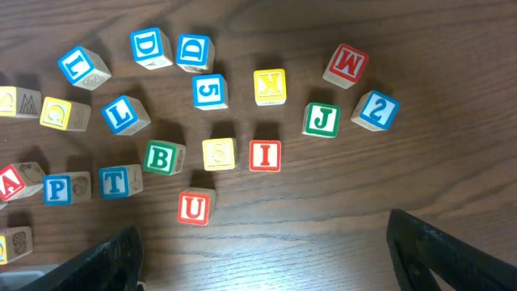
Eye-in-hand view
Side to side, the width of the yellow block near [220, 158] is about 3.0 centimetres.
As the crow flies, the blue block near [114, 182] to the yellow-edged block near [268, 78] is 18.6 centimetres.
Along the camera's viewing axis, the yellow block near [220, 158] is 25.7 centimetres out.
